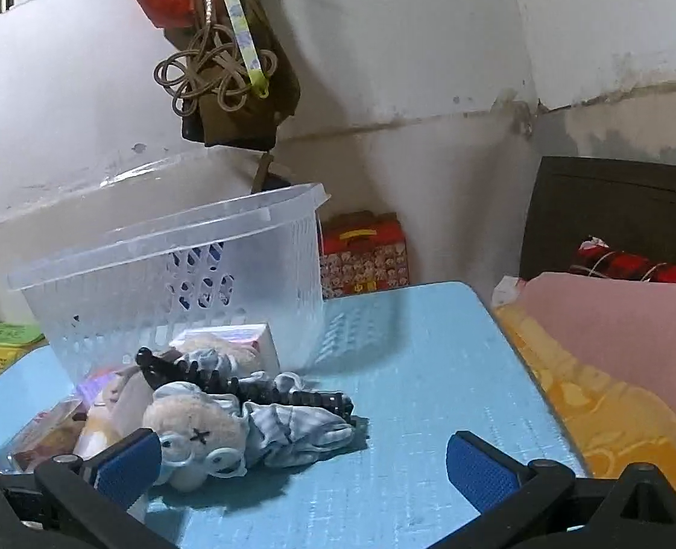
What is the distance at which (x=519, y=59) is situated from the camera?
3.888 ft

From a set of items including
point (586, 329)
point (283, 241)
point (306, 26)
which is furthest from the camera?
point (306, 26)

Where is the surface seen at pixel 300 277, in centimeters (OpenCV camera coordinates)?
(-2.8, 0.2, 33.4)

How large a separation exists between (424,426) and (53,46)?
53.06 inches

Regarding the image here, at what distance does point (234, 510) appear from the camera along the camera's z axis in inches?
7.64

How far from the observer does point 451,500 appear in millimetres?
180

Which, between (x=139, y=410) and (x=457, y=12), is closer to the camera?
(x=139, y=410)

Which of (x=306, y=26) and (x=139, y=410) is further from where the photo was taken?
(x=306, y=26)

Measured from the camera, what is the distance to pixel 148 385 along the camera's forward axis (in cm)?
21.5

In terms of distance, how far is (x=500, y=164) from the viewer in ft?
4.094

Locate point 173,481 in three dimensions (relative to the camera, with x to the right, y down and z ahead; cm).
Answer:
(-8.2, 10.3, 19.8)

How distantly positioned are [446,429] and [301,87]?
3.539 ft

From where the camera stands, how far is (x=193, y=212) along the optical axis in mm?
451

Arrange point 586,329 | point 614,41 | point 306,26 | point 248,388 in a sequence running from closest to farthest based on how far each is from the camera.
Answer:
point 248,388 < point 586,329 < point 614,41 < point 306,26

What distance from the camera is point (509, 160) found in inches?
49.17

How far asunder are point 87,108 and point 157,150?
0.248 m

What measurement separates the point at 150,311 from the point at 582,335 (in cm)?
70.2

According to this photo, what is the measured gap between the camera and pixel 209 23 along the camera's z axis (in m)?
0.856

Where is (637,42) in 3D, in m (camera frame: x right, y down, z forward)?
(0.680, -0.544, 0.751)

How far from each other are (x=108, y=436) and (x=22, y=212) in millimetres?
1186

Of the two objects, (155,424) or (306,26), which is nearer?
(155,424)

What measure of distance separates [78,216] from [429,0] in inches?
45.74

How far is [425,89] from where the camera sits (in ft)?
3.853
